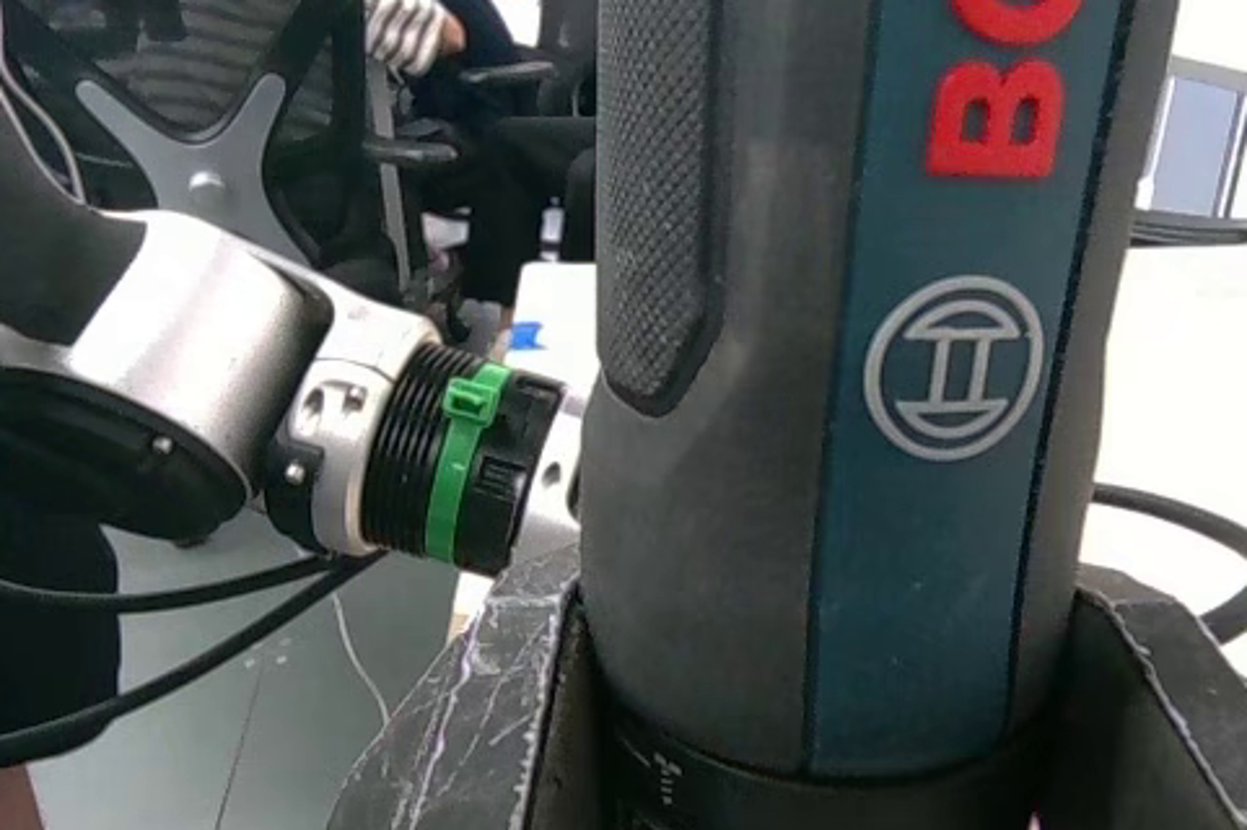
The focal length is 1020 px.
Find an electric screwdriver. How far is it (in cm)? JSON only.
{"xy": [885, 58], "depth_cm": 5.5}
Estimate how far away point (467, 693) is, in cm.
6.8
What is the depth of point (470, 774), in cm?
6.1
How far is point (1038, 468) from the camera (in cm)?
6.4
